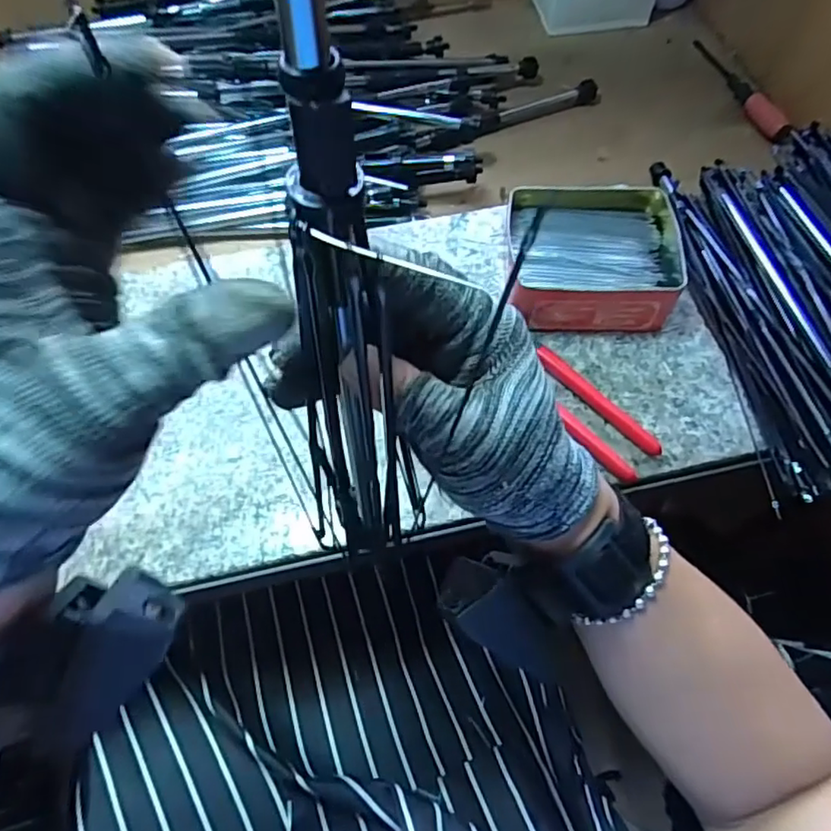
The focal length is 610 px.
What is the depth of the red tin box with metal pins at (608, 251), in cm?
45.9
